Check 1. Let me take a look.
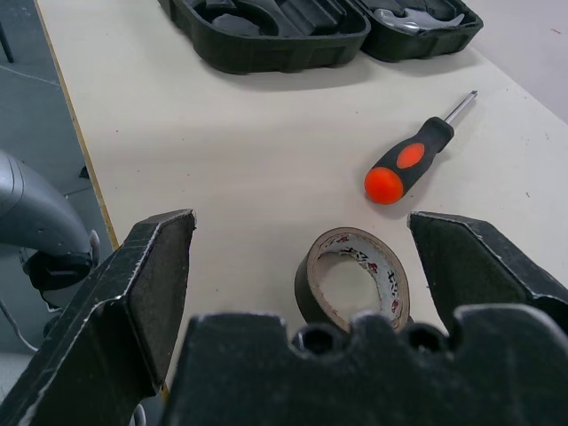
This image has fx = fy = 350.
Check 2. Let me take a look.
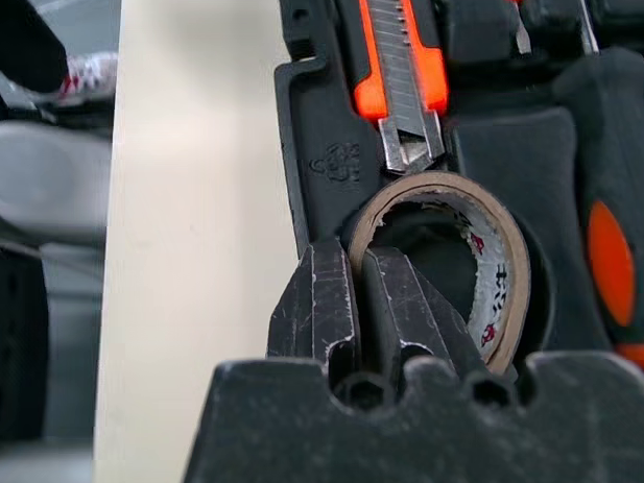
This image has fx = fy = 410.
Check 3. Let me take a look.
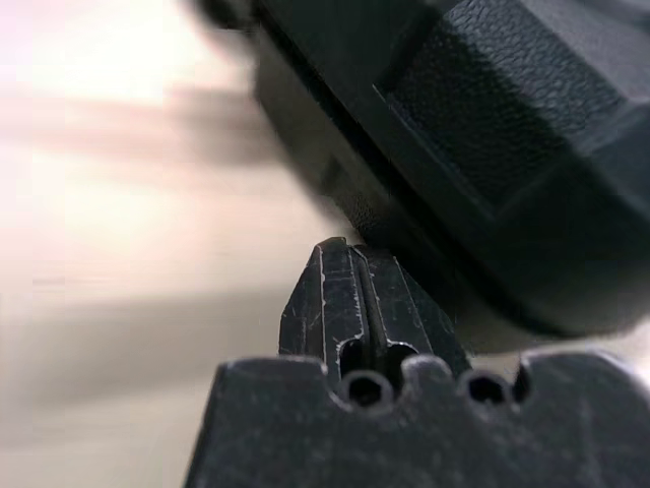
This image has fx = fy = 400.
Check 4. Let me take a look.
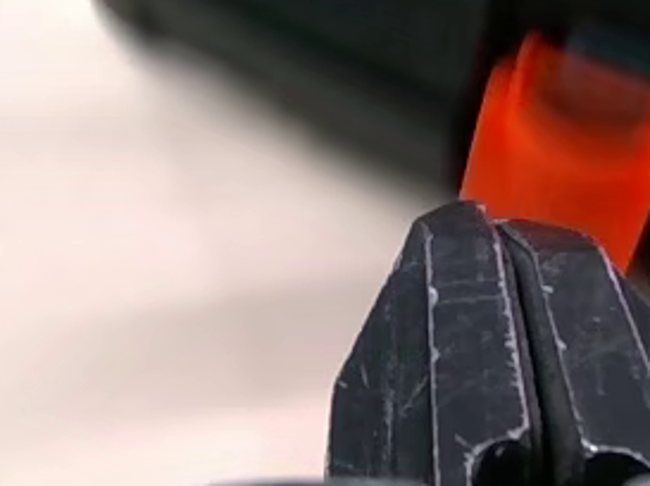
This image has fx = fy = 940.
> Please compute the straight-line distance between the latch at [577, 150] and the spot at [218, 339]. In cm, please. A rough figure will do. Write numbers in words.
six centimetres
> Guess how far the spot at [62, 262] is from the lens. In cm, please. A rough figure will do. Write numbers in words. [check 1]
fifty centimetres
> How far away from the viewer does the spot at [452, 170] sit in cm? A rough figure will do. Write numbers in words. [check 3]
seven centimetres
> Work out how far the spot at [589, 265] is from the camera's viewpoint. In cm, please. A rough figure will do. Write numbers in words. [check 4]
eight centimetres
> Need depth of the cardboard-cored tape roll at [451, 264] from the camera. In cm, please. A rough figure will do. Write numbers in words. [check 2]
eleven centimetres
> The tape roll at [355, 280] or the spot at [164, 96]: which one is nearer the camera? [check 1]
the tape roll at [355, 280]
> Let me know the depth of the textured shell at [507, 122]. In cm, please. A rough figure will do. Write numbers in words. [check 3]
six centimetres
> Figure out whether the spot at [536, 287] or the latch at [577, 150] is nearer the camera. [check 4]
the spot at [536, 287]
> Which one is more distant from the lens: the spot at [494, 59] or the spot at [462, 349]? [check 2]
the spot at [494, 59]
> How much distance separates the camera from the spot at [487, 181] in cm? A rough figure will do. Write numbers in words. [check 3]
seven centimetres
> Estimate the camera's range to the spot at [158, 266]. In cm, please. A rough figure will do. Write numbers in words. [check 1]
seven centimetres
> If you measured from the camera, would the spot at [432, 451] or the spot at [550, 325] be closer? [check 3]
the spot at [432, 451]
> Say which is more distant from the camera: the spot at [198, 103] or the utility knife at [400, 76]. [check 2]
the spot at [198, 103]
